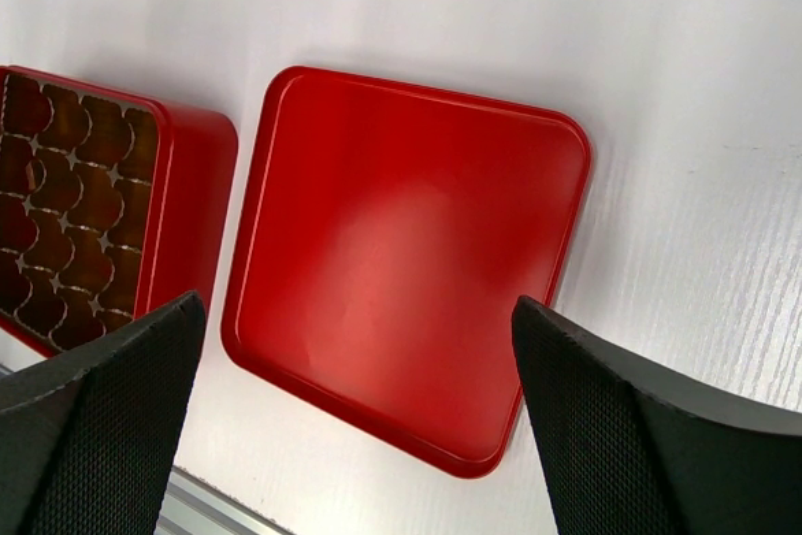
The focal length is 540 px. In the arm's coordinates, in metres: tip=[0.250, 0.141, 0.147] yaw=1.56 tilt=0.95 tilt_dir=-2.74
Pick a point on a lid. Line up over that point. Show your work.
Lid: pixel (405, 263)
Going straight down, the gripper lands at: (491, 271)
Error right in the image ≈ -0.047 m
Error up in the image ≈ 0.001 m
Image right, in the arm's axes = (cos(yaw), sin(yaw)) = (cos(1.56), sin(1.56)) = (0.011, 1.000)
Image up, in the arm's axes = (-sin(yaw), cos(yaw)) = (-1.000, 0.011)
Move = error right × image right + error up × image up = -0.047 × (0.011, 1.000) + 0.001 × (-1.000, 0.011) = (-0.002, -0.047) m
Goal = tip + move = (0.250, 0.141) + (-0.002, -0.047) = (0.248, 0.094) m
Distance to move = √((-0.002)² + (-0.047)²) = 0.047 m
Lined up already (within 0.02 m)? 0.047 ≥ 0.02, so no
